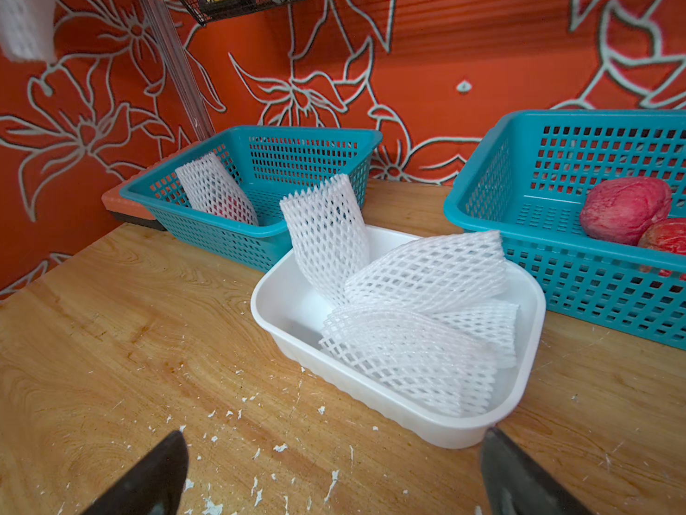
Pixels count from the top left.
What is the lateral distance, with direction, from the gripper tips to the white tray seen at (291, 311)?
54 mm to the left

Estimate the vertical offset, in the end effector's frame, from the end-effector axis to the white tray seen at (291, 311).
114 mm down

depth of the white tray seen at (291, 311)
359 mm

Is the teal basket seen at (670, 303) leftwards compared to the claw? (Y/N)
N

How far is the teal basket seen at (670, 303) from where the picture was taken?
234 mm

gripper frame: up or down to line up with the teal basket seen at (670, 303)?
down

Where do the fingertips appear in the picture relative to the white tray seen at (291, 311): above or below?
below

